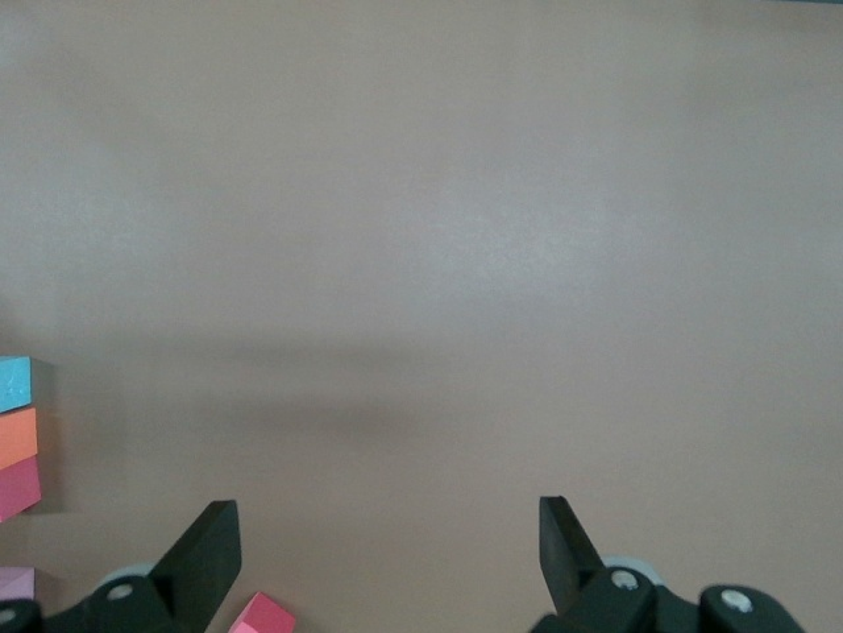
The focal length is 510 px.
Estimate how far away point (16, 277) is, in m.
0.621
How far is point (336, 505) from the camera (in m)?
0.635
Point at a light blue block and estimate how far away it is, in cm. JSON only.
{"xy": [16, 368], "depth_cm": 61.1}
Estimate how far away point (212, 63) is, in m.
0.602
